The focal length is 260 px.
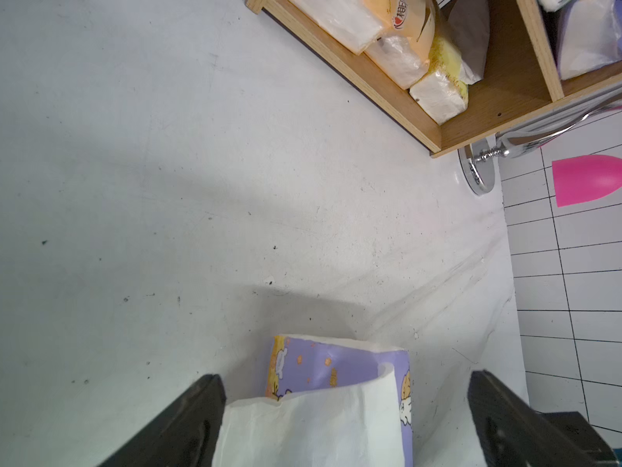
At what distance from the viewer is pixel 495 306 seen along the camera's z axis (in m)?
0.49

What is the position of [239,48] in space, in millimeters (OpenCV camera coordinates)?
(-55, -138, 216)

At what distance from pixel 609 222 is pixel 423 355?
2.006 ft

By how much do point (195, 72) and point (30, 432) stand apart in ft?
0.65

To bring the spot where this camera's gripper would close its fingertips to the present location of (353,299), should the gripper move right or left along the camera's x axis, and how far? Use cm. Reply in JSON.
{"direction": "right", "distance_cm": 3.2}

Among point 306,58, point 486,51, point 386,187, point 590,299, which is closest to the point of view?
point 306,58

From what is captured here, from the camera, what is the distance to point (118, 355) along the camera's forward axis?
0.14 metres

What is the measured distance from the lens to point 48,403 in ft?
0.41

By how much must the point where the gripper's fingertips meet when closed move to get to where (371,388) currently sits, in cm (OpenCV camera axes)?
(2.4, 3.1, 5.0)

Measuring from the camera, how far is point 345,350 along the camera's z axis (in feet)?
0.51

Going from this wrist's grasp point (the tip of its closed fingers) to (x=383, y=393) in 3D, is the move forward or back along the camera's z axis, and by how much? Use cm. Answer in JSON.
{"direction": "forward", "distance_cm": 5.3}

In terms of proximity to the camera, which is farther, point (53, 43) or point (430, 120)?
point (430, 120)

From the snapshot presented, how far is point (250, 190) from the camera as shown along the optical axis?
0.662 ft

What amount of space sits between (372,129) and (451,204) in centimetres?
21.8

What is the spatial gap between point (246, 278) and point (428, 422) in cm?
27.7

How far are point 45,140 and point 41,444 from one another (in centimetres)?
12.7

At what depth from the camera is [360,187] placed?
0.28 meters

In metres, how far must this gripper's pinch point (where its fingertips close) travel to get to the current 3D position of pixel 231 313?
0.10

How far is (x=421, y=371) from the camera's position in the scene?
0.986 ft

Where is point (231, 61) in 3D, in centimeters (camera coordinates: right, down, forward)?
(-6.0, -12.4, 21.0)

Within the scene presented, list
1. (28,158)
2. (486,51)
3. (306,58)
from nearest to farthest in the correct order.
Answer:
(28,158) → (306,58) → (486,51)

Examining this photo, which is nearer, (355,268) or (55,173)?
(55,173)

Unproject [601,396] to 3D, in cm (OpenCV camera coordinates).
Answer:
(61.8, 32.6, 48.8)

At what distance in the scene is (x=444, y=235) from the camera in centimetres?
39.4

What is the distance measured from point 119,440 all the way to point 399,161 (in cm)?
35.1

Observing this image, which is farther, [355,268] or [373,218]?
[373,218]

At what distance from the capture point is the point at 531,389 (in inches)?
23.06
